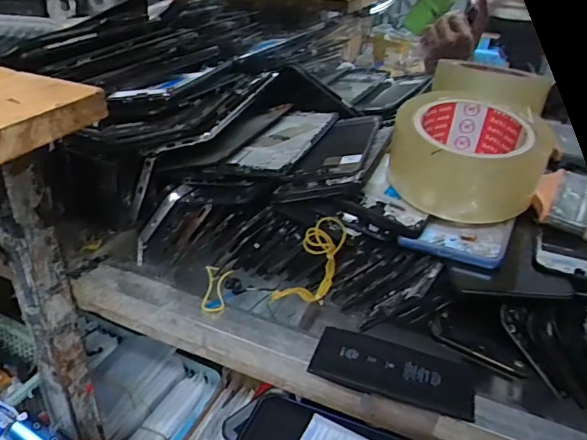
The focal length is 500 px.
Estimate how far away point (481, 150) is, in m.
0.336
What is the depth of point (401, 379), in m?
0.331
